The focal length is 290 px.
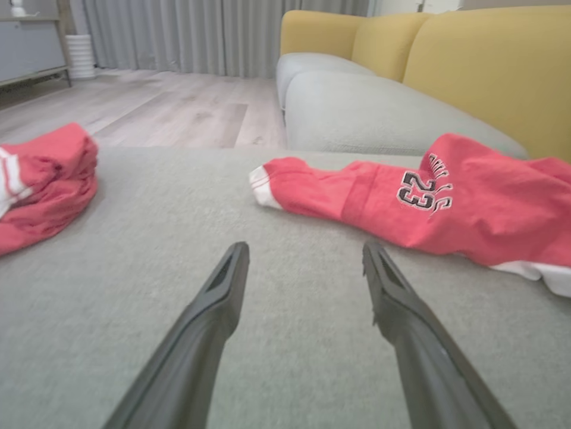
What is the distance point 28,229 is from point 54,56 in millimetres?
2779

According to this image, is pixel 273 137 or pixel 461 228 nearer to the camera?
pixel 461 228

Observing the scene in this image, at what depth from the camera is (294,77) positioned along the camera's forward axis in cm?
151.9

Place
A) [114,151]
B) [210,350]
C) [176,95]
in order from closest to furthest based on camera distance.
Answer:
[210,350]
[114,151]
[176,95]

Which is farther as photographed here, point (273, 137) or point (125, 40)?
point (125, 40)

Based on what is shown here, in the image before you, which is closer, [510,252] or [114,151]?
[510,252]

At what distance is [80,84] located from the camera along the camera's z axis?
257.4 cm

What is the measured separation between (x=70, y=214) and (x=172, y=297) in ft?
0.454

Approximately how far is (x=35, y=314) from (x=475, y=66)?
126.4 cm

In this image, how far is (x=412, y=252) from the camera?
239 mm

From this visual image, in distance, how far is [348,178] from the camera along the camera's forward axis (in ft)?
0.858

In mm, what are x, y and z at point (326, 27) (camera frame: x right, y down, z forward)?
(346, -1575, 2478)

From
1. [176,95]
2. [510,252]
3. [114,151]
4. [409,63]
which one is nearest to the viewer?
[510,252]

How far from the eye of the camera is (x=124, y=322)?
18.3 centimetres

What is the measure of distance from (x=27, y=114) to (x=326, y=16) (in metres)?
2.292

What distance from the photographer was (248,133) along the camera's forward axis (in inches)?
67.08

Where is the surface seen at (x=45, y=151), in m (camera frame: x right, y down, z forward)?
(-0.210, -0.055, 0.264)

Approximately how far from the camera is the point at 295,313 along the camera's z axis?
19.1 cm

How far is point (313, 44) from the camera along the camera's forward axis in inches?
100.15

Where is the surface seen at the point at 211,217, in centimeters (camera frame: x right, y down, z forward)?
(-6.7, 0.3, 27.2)

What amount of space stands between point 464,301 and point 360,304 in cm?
7.8

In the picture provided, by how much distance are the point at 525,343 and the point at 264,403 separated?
0.173 meters

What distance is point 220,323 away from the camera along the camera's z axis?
3.07 inches
